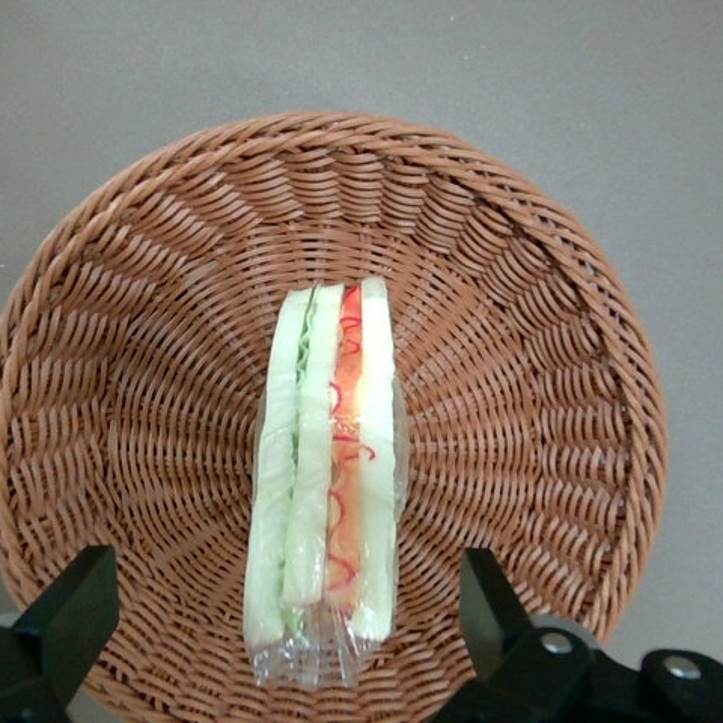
Relative to my fingers, the round reddish-brown wicker basket at (124, 378) is on my left.
To bring the fingertips to the pale triangular sandwich wedge at (321, 475), the gripper must move 0.01m to the right, 0.01m up and 0.04m forward.
For the fingers to point right at the round reddish-brown wicker basket at (124, 378), the wrist-cam view says move up.
